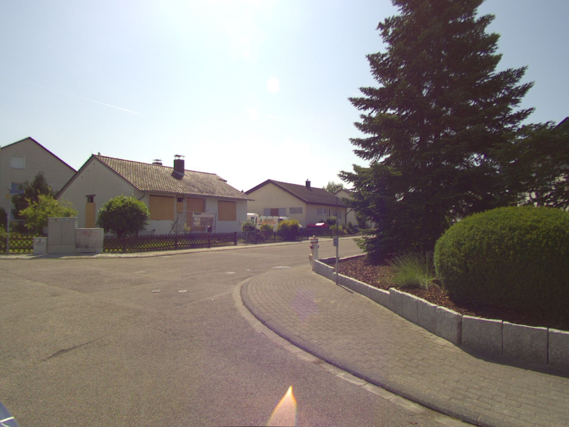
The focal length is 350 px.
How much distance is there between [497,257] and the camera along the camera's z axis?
5157 mm

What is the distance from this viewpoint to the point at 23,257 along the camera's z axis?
13940 mm

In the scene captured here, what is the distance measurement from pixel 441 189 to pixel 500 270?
5.31 meters

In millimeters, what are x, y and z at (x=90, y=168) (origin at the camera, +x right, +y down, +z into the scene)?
(-13991, -3176, 24666)

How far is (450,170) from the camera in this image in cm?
980

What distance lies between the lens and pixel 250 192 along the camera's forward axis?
4523 centimetres

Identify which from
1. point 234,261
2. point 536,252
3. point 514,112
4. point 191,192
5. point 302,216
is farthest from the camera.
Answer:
point 302,216

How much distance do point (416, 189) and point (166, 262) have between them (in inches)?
353

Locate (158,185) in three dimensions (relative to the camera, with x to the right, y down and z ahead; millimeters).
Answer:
(-8759, -1887, 23979)

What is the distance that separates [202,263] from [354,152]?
262 inches

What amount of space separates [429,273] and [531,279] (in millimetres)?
2296

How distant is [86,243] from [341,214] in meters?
39.9

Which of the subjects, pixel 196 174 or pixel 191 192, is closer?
pixel 191 192

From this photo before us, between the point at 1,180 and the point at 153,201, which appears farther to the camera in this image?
the point at 1,180

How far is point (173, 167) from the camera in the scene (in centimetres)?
2970

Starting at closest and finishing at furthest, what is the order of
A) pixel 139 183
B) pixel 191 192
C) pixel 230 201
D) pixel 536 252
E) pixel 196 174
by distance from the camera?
pixel 536 252
pixel 139 183
pixel 191 192
pixel 230 201
pixel 196 174

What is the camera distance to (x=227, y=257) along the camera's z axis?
1501 centimetres

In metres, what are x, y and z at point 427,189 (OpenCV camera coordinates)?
(4.04, -0.67, 10.37)

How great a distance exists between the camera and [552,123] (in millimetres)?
7028

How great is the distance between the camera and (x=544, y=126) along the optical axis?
7535 millimetres

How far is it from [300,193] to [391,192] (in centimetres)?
3360

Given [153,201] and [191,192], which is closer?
[153,201]

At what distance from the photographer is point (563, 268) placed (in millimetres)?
4758
